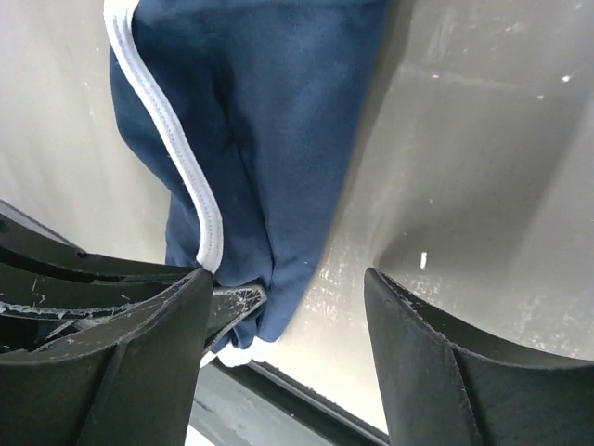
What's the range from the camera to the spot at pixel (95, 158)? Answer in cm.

about 23.7 cm

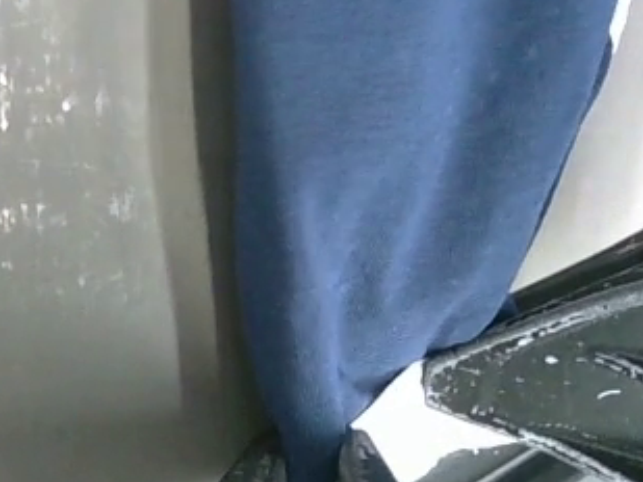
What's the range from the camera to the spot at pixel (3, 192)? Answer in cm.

about 9.9 cm

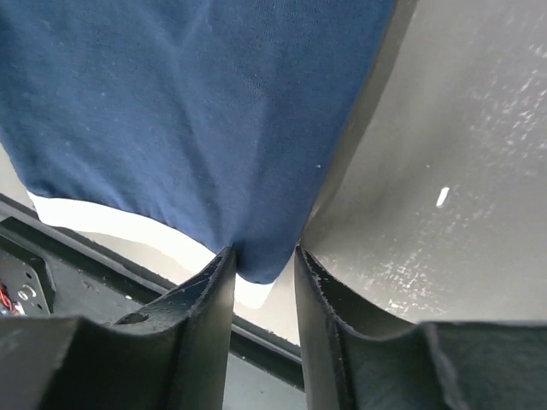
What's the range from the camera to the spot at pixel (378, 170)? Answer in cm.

about 11.8 cm

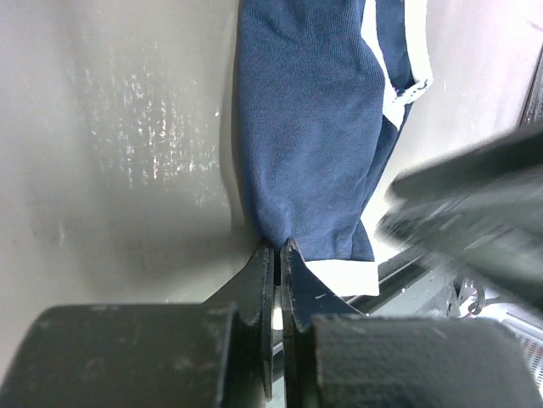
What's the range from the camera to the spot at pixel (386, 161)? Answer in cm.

about 18.6 cm

